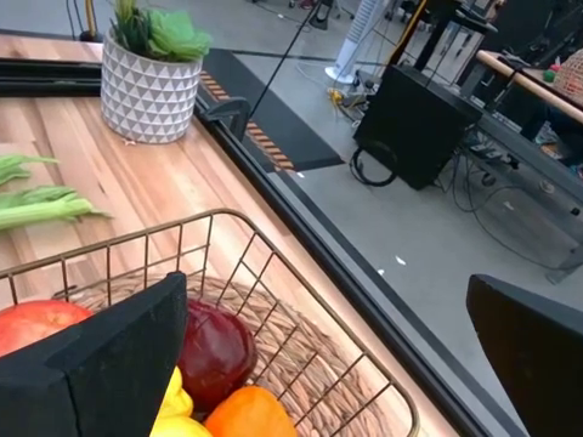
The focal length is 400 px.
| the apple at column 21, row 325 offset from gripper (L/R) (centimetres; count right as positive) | -15.5 |
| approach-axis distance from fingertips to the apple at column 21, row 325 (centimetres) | 7.6 |
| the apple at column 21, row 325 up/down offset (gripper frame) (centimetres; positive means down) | 6.7 |
